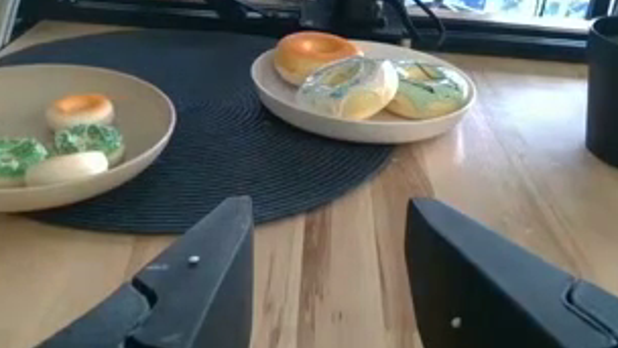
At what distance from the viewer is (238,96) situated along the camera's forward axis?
0.576m

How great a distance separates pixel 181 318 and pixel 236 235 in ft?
0.079

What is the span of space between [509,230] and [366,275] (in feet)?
0.368

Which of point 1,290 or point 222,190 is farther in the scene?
point 222,190

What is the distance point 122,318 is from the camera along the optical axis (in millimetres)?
66

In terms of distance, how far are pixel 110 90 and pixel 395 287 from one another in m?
0.270

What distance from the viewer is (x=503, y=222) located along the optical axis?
0.442 meters

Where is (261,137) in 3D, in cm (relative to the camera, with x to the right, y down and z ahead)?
(-3.7, -2.9, 50.9)

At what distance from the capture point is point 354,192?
0.457 meters

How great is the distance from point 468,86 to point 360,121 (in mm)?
117

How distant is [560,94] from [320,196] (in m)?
0.327

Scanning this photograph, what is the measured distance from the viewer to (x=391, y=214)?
1.438 feet

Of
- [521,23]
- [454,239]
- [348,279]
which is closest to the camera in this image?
[454,239]

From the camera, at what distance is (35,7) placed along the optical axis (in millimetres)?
705

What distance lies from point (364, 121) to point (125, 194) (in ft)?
0.607

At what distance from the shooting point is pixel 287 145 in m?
0.503

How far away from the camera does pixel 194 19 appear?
725 mm

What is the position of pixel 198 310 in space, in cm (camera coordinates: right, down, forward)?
(-1.1, 1.4, 6.8)

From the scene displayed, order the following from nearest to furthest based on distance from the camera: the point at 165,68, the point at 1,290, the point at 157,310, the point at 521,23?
the point at 157,310 → the point at 1,290 → the point at 165,68 → the point at 521,23

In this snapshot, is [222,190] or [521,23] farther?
[521,23]

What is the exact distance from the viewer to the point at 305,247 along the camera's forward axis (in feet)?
1.305

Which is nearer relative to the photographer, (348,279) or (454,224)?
(454,224)

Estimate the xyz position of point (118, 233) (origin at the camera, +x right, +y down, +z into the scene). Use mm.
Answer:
(-112, 34, 389)
